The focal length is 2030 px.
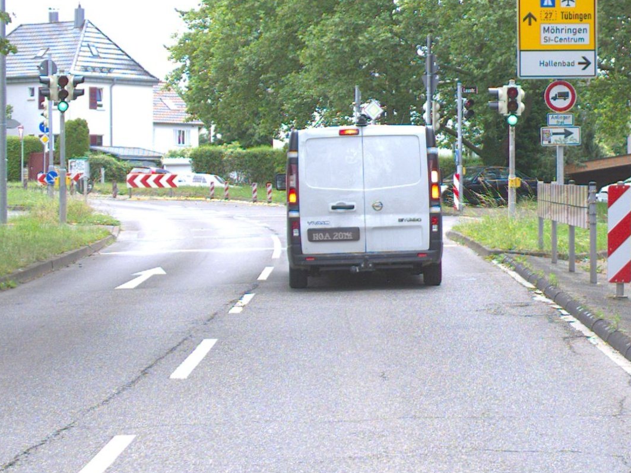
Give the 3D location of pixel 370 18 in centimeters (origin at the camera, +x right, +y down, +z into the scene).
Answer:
(197, -774, 7239)

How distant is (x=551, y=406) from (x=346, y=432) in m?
1.69

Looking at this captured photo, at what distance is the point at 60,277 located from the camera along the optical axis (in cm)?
2875

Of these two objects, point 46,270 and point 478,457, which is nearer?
point 478,457

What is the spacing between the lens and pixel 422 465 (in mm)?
10309

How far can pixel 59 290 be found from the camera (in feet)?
84.3

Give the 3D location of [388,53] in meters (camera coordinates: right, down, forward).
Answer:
(2.58, -6.43, 71.95)

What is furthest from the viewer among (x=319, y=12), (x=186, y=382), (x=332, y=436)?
(x=319, y=12)

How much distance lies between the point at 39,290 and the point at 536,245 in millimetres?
8671

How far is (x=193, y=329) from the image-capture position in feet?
62.9

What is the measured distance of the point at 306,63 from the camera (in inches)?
3141

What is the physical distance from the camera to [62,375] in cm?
1521

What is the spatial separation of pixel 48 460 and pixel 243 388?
3.48 m

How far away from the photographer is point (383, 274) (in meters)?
23.2

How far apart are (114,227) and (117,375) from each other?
26203mm

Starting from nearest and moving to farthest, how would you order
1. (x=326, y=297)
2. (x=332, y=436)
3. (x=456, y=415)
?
(x=332, y=436) → (x=456, y=415) → (x=326, y=297)

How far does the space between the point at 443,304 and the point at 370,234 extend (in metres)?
2.08

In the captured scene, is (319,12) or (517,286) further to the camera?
(319,12)

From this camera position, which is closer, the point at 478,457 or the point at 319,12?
the point at 478,457

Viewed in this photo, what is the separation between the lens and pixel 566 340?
17315mm

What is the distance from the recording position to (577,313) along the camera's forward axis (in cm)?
2025

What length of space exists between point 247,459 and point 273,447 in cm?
56

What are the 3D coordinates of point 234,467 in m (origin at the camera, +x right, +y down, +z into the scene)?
(-0.42, 1.17, 10.47)
